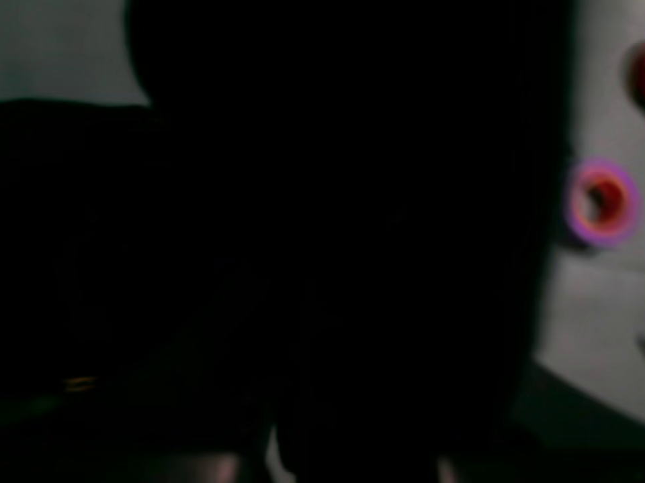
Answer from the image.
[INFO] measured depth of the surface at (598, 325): 23 cm.
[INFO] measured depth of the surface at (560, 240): 23 cm.
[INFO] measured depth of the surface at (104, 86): 21 cm.
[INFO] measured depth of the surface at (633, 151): 24 cm.
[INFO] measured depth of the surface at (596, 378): 23 cm.
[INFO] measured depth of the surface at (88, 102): 19 cm.
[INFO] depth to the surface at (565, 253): 23 cm.
